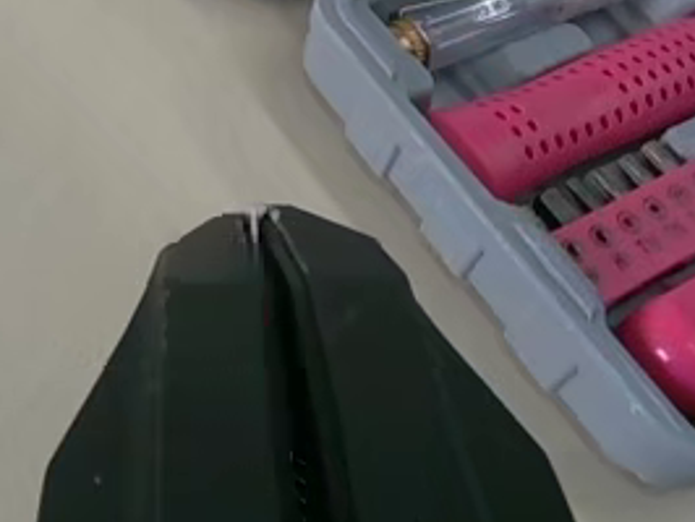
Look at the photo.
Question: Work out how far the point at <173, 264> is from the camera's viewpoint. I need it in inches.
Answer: Maybe 3.2 in.

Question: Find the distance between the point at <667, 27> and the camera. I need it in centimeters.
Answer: Close to 24.0 cm.

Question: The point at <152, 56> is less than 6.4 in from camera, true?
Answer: No

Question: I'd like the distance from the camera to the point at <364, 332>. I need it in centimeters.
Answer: About 7.5 cm from the camera.

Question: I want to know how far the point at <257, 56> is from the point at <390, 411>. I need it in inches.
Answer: Straight line: 6.3 in.

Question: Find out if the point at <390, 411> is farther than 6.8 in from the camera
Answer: No

